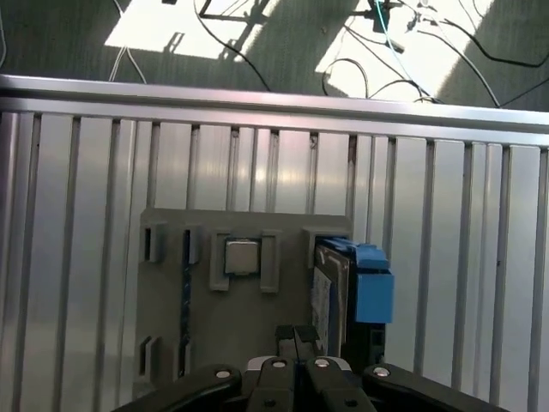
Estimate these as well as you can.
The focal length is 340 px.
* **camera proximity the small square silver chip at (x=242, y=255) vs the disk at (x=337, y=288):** The disk.
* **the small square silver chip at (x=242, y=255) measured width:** 0.032 m.
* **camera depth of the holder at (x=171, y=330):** 0.327 m.
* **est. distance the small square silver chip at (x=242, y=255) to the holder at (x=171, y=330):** 0.101 m.
